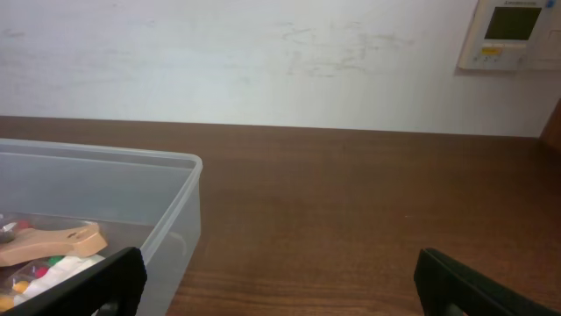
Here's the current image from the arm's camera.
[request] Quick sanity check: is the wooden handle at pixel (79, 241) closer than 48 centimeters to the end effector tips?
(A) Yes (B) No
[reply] (A) Yes
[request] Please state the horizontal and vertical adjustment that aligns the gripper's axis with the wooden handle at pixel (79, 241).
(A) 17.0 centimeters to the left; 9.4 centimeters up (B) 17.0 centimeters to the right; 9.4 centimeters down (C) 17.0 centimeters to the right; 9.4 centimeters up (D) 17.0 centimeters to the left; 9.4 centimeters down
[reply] (D) 17.0 centimeters to the left; 9.4 centimeters down
